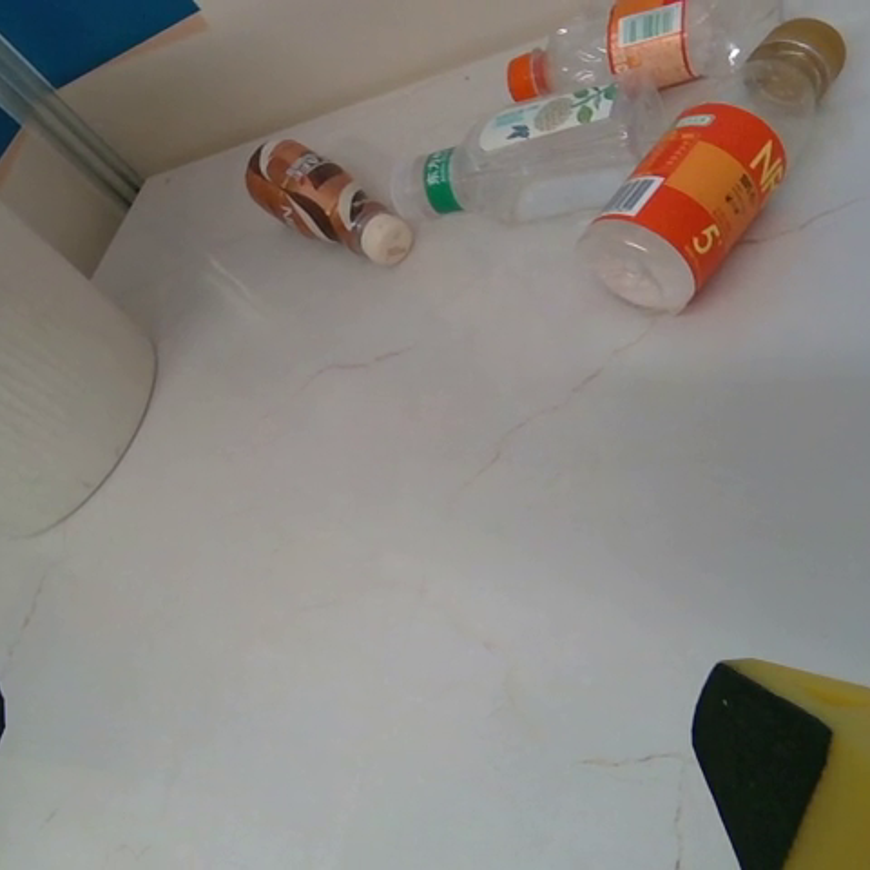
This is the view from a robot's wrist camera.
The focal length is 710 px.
Q1. After applying np.flipud to the image, which would appear higher, the orange-capped bottle at x=631, y=40 or the big orange-labelled bottle at x=686, y=202?
A1. the big orange-labelled bottle

Q2. If this photo were turned upside down, would the big orange-labelled bottle at x=686, y=202 show up to the right or left of the green-capped bottle at x=541, y=149?
A2. left

Q3. If the green-capped bottle at x=541, y=149 were turned to face toward the big orange-labelled bottle at x=686, y=202, which way would it face in the image, right or left?
A3. right

Q4. In a list sorted by increasing x-coordinate, would an object exactly at the image centre come after or before the orange-capped bottle at x=631, y=40?
A4. before

Q5. Is the statement 'the orange-capped bottle at x=631, y=40 is to the right of the gripper, as the camera sees it' false or true?
A5. true

Q6. If this photo were flipped upside down, would the orange-capped bottle at x=631, y=40 appear above the big orange-labelled bottle at x=686, y=202?
A6. no

